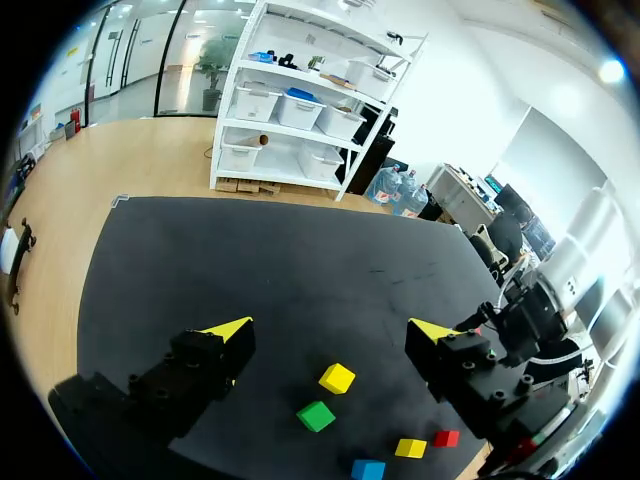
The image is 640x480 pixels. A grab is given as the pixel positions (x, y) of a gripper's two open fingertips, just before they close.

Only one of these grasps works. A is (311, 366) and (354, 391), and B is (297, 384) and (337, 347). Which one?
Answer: A

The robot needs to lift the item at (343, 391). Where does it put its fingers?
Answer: [[317, 368], [349, 389]]

